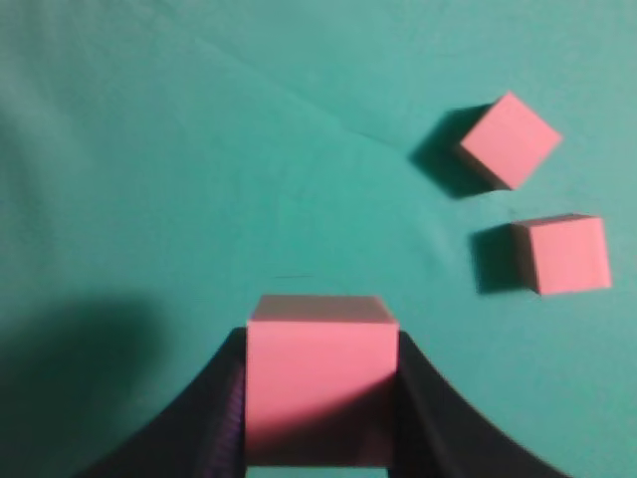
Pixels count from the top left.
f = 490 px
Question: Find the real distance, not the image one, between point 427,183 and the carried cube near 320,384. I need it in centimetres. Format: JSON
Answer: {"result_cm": 16.7}

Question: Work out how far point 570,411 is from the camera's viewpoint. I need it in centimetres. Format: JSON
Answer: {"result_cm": 24.8}

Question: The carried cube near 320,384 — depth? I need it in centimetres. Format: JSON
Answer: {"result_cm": 9.8}

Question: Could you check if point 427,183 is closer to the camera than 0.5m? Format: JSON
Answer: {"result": true}

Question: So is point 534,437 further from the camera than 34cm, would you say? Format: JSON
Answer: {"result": false}

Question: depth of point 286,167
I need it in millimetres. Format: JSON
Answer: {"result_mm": 253}

